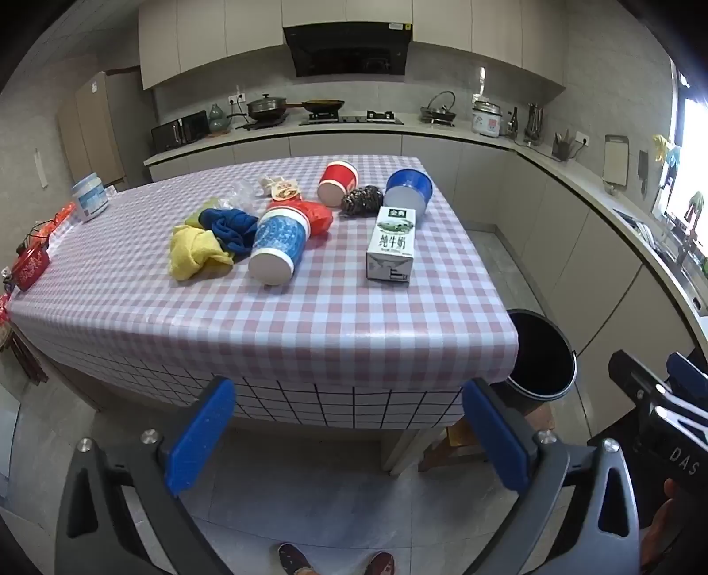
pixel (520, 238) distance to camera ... 1.59 meters.
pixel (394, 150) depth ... 1.62 meters.
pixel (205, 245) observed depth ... 0.32 meters.
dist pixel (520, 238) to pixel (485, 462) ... 1.49 meters.
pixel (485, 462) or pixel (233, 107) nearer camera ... Pixel (485, 462).
